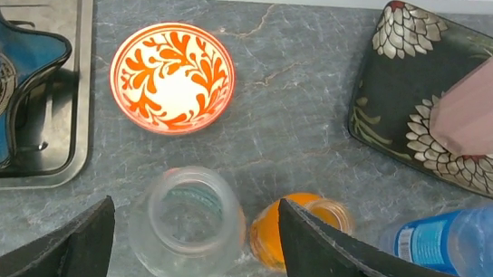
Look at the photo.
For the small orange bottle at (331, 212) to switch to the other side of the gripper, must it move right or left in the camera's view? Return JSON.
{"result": "left"}

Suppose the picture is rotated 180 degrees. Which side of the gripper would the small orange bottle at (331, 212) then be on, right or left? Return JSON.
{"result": "left"}

